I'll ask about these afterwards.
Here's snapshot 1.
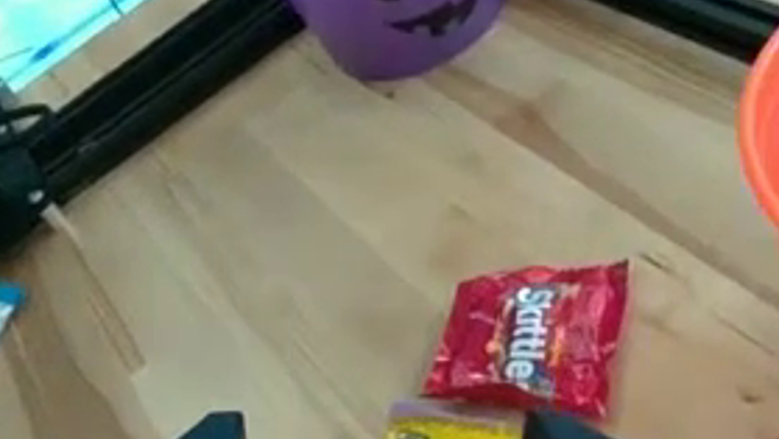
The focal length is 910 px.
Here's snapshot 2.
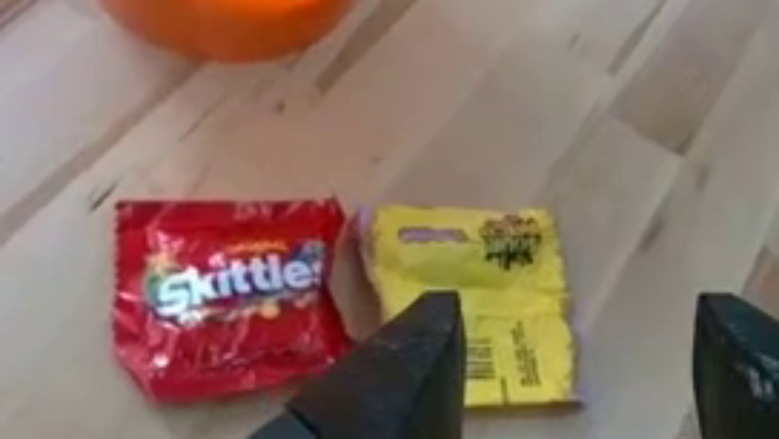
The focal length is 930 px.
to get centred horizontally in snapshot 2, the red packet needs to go right.
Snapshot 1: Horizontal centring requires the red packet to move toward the left.
